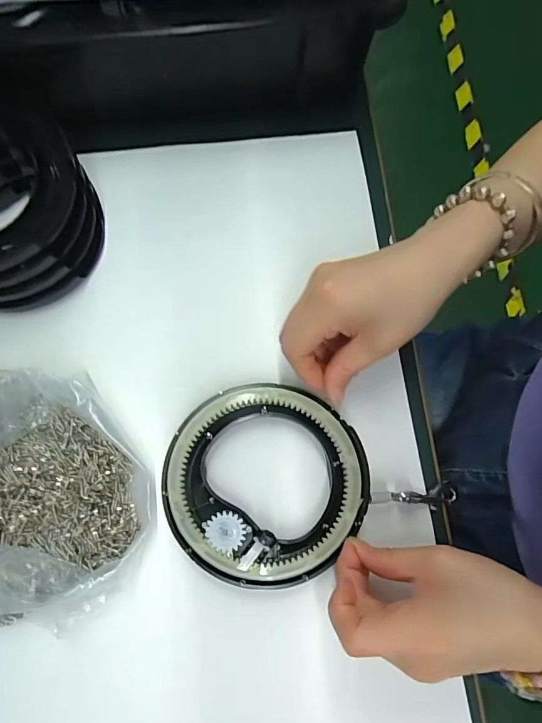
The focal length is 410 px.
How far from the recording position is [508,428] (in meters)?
0.351

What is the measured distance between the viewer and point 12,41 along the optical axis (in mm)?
316

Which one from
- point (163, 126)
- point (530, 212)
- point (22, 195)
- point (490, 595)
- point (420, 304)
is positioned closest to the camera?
point (490, 595)

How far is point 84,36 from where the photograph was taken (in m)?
0.319

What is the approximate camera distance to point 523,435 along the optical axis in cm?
34.0

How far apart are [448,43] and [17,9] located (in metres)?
1.590

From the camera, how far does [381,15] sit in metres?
0.334

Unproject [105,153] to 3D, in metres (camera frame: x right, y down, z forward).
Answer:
(-0.137, -0.155, 0.377)

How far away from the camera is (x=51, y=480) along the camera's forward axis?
0.822ft

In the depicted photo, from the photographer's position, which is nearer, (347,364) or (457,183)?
(347,364)

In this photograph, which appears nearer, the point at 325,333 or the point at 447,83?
the point at 325,333

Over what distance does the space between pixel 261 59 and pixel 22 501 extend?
377 mm

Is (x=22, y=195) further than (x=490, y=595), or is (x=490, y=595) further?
(x=22, y=195)

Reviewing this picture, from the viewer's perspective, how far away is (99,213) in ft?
1.111

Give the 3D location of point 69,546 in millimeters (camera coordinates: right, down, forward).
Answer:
(-127, 121, 231)

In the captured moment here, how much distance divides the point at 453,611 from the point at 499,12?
75.48 inches

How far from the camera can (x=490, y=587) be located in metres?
0.192

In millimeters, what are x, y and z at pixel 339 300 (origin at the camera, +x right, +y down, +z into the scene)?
(36, -25, 240)

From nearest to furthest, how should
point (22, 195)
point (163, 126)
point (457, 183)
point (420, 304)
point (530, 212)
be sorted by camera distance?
point (420, 304) → point (530, 212) → point (22, 195) → point (163, 126) → point (457, 183)

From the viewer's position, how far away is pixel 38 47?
0.319m

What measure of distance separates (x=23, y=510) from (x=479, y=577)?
0.271m

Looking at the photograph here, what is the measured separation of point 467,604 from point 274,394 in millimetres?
164

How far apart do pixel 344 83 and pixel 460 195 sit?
158 mm
